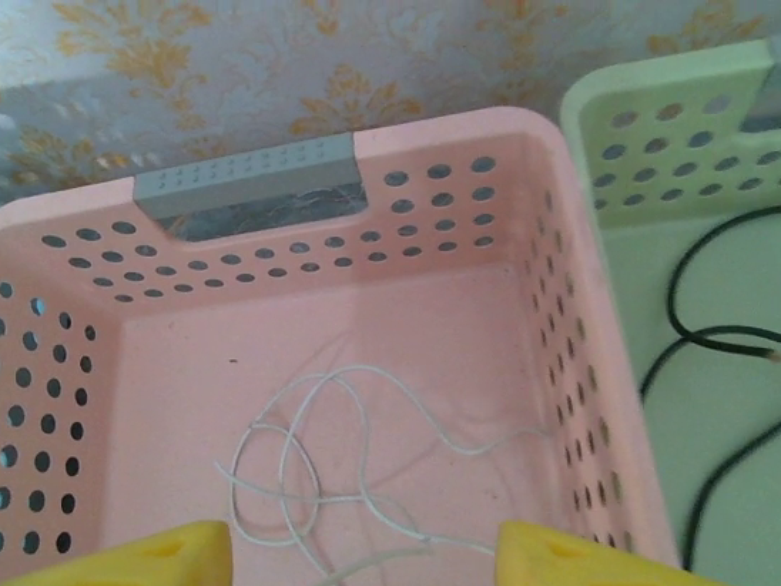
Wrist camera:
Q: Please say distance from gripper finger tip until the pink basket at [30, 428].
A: About 0.175 meters.
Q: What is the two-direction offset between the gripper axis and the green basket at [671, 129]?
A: 0.106 meters right / 0.054 meters up.
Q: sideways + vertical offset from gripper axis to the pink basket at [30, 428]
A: 0.128 meters left / 0.052 meters down.
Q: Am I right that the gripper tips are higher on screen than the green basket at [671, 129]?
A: No.
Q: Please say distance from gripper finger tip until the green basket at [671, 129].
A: About 0.180 meters.
